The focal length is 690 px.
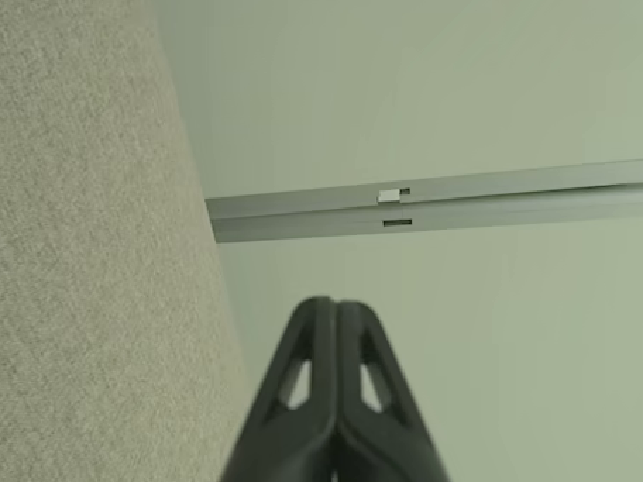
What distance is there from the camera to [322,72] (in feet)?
2.099

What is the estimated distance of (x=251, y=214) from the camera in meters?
0.752

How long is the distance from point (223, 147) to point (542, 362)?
1.514ft

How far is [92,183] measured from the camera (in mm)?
253

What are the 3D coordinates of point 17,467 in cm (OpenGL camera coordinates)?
(-8.9, -6.6, -19.3)

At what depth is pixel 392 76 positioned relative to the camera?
63.6 centimetres

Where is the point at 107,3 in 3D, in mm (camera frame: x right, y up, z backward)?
(-87, 97, -284)

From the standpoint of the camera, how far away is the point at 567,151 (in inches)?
26.19

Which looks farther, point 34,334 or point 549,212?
point 549,212

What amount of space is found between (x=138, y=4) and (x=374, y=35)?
326 mm

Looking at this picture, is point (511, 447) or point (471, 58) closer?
point (471, 58)

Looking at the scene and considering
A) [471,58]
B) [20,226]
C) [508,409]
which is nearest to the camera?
[20,226]

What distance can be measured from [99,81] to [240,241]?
1.665 ft

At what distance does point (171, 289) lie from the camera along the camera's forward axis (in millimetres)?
329

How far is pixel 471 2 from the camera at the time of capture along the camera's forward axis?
1.928 ft

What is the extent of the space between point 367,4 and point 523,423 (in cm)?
58.2

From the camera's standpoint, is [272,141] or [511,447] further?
[511,447]

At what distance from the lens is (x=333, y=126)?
2.204 ft

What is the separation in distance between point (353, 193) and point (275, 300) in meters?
0.184

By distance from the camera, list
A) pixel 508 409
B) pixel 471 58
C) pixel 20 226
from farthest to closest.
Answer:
pixel 508 409 → pixel 471 58 → pixel 20 226

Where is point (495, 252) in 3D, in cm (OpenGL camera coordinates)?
(18.8, -1.3, -74.9)

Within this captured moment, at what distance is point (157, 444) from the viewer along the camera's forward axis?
0.295m

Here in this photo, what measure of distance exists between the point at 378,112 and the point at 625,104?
0.727 feet
